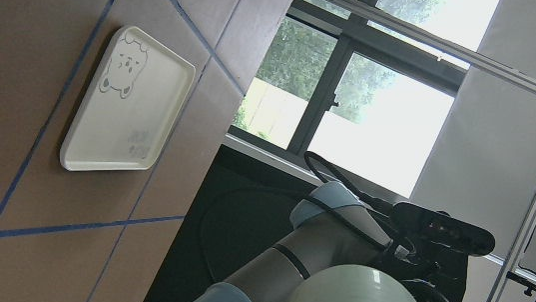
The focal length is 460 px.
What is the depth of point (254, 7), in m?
1.121
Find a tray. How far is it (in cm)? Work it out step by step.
Location: (141, 85)
Endpoints: (99, 169), (161, 44)
Size in pixels = √((161 − 99)² + (169 − 44)²) = 140 px
Actual size ≈ 22.6 cm
Distance from the camera = focal length × actual size ÷ size in pixels = 460 × 22.6 ÷ 140 = 74.3 cm
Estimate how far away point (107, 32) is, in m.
0.612
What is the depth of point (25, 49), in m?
0.489
